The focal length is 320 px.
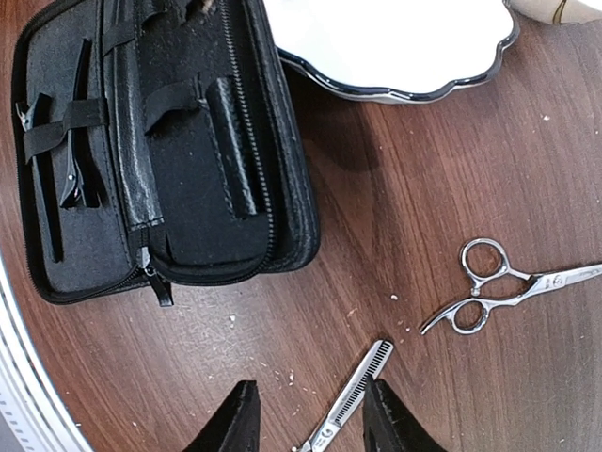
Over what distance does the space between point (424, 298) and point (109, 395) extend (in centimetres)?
22.6

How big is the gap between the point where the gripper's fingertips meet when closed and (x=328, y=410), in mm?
101

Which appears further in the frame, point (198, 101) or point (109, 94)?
point (109, 94)

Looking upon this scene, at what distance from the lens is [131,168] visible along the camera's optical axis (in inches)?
6.30

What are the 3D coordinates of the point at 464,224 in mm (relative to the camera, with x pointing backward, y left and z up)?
(-164, -88, 0)

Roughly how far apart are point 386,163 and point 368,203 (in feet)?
0.078

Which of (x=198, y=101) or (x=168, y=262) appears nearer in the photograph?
(x=198, y=101)

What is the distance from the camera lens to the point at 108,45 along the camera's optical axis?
158mm

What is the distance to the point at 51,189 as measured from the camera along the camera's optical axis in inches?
6.40

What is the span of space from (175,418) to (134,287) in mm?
97

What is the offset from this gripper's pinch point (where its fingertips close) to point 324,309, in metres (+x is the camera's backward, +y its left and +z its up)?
(-0.077, -0.009, 0.008)

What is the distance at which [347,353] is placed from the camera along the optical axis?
0.559 feet

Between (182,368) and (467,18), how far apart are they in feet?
0.817

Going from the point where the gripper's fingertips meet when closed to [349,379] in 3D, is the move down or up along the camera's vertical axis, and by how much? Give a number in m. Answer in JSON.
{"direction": "down", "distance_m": 0.035}

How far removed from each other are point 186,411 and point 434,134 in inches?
9.03

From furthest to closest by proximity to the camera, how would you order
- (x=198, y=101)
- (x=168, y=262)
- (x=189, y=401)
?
(x=189, y=401), (x=168, y=262), (x=198, y=101)

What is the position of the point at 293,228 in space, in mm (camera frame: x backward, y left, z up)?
(-109, 4, -1)

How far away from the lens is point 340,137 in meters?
0.164

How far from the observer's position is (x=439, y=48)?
118 mm

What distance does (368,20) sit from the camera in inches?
4.67

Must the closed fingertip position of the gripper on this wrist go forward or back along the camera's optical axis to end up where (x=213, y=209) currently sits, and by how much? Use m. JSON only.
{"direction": "forward", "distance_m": 0.037}

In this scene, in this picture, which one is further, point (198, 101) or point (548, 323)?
point (548, 323)

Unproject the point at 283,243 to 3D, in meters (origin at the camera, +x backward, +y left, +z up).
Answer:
(-0.112, 0.008, -0.007)

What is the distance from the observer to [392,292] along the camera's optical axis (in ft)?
0.549

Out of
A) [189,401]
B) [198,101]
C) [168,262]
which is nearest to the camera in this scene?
[198,101]

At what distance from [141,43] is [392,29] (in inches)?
5.44

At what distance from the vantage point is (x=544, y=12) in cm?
12.1
